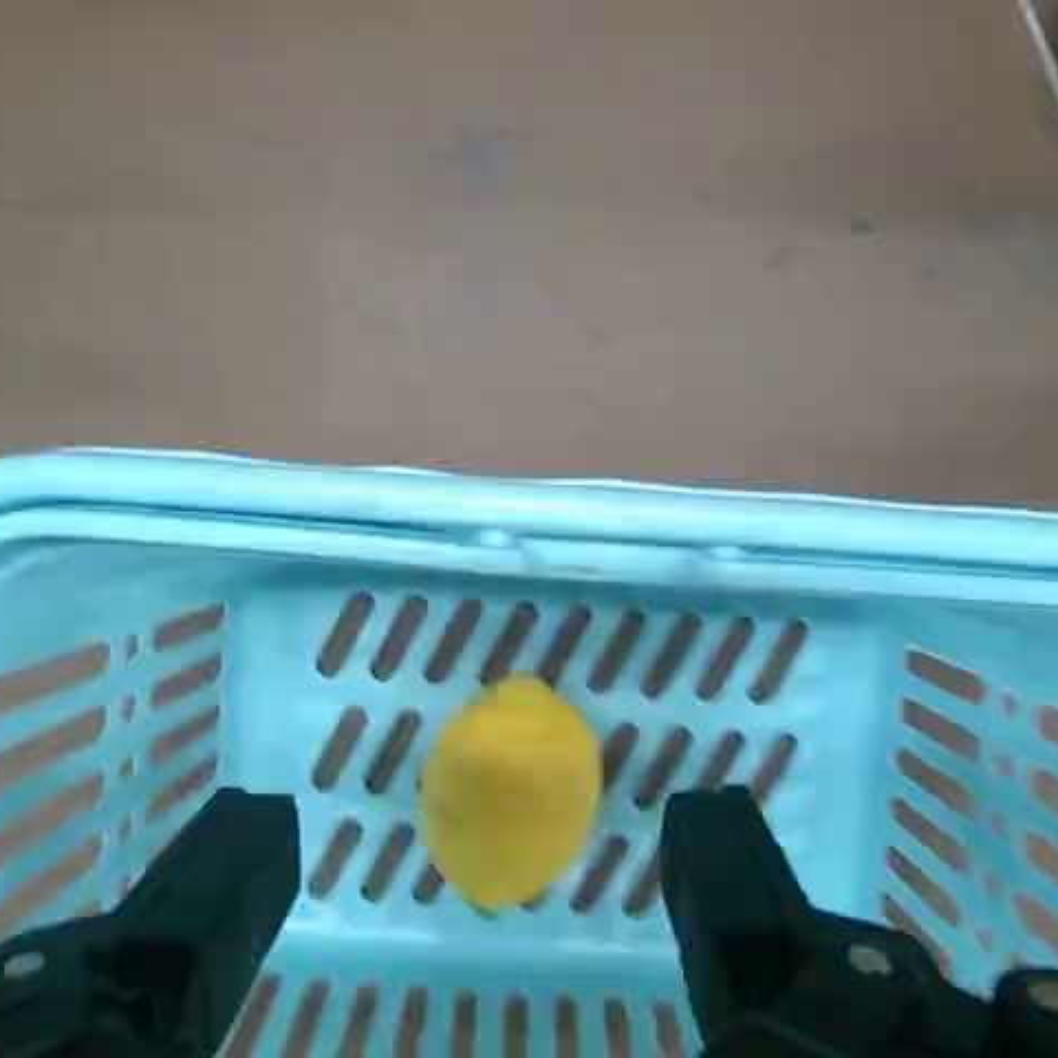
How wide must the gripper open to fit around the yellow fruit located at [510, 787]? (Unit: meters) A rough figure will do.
The yellow fruit located at [510, 787] is approximately 0.08m in width.
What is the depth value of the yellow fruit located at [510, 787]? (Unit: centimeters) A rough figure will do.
The yellow fruit located at [510, 787] sits 29cm from the camera.
